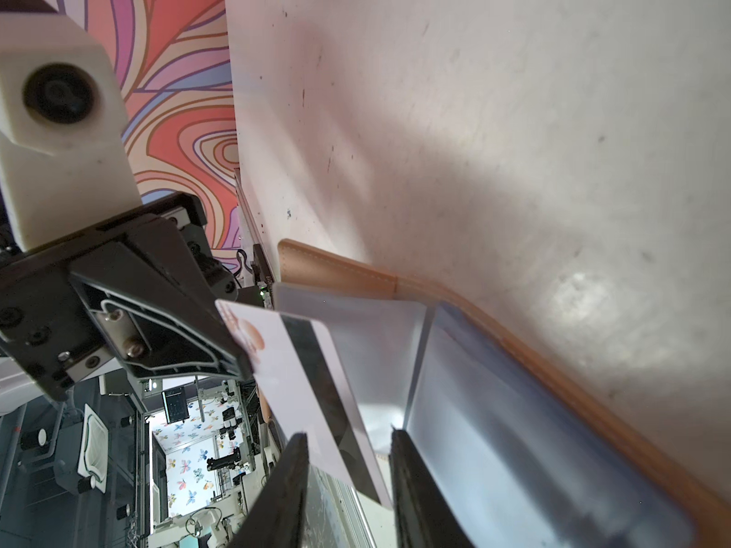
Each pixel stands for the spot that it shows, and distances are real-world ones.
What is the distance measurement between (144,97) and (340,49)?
50.5cm

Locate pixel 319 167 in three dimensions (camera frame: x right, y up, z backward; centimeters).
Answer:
(-3.1, 6.5, -20.1)

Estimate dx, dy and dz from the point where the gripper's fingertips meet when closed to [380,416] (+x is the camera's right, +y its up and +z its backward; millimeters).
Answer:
(10, -12, -50)

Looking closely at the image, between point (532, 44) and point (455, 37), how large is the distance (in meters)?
0.03

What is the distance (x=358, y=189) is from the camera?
0.16 m

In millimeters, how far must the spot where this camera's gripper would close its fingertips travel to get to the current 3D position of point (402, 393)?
48

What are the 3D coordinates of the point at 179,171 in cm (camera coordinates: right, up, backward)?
(-35.5, 18.1, -56.8)

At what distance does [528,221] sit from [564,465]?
0.197ft

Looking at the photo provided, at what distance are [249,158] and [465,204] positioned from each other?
420 millimetres

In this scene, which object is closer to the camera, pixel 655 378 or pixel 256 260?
pixel 655 378

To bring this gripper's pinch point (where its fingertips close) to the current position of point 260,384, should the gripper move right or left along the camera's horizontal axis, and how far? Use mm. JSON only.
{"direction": "left", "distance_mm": 42}

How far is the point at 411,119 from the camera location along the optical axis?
0.11m

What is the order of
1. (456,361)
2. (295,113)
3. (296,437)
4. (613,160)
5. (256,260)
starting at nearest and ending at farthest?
1. (613,160)
2. (296,437)
3. (456,361)
4. (295,113)
5. (256,260)

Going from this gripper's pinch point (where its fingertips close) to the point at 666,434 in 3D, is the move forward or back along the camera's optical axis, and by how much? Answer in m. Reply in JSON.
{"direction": "back", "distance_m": 0.027}

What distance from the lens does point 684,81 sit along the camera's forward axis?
5.4 centimetres

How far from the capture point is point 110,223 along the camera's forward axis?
145 millimetres

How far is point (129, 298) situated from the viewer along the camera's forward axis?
0.12 meters

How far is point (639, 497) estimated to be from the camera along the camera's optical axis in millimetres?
71

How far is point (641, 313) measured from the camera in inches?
2.63

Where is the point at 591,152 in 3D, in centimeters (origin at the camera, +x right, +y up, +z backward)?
(4.7, 2.4, -6.7)

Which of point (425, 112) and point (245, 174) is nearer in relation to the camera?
point (425, 112)

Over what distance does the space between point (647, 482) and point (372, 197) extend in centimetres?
12.4

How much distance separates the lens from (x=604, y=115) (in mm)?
64

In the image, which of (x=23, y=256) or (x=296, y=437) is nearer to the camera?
(x=296, y=437)

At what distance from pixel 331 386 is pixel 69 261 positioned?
0.12 meters

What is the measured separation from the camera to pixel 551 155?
73 mm

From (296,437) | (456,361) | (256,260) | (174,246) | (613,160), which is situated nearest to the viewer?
(613,160)
